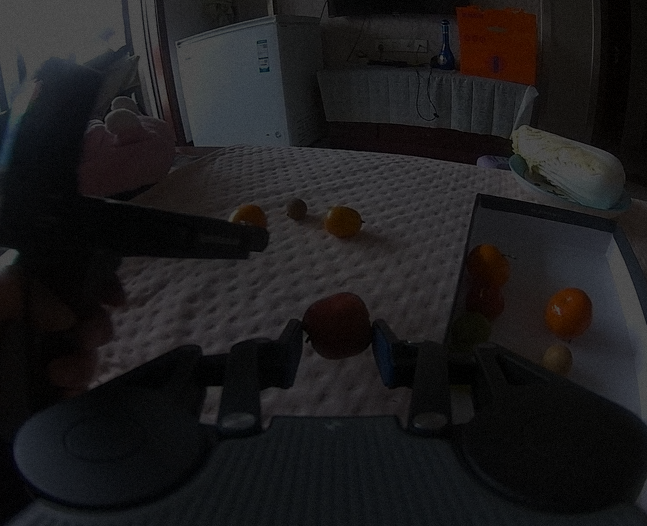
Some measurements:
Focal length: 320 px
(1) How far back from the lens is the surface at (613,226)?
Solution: Roughly 0.25 m.
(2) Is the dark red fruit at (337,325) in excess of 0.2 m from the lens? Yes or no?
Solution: No.
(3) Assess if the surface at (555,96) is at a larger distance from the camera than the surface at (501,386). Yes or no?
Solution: Yes.
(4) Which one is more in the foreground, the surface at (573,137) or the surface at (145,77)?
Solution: The surface at (573,137).
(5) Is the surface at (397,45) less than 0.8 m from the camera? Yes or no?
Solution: No.
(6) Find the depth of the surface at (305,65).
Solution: Roughly 1.72 m.
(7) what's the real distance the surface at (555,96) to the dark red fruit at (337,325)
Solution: Roughly 2.12 m.
